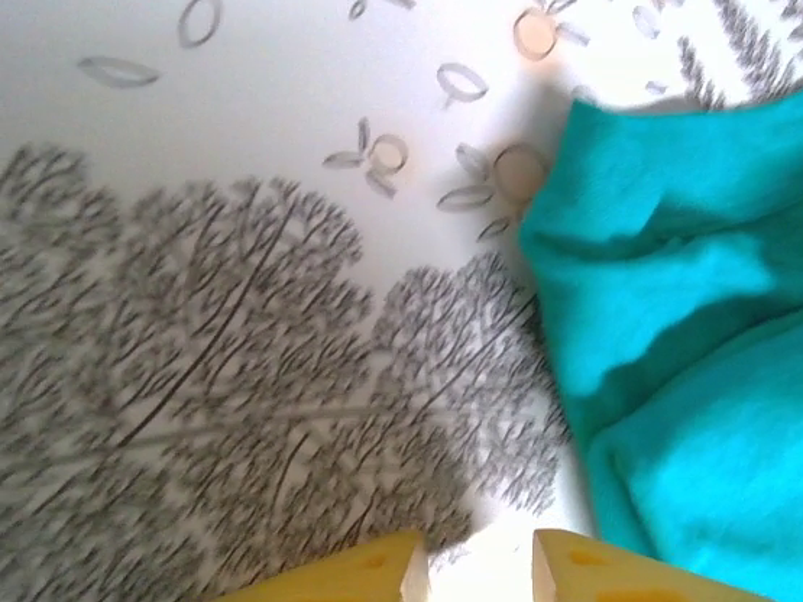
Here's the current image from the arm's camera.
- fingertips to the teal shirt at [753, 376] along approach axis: 2.2 cm
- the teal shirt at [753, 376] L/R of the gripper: Right
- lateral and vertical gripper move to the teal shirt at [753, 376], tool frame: Right: 5.1 cm / up: 2.2 cm
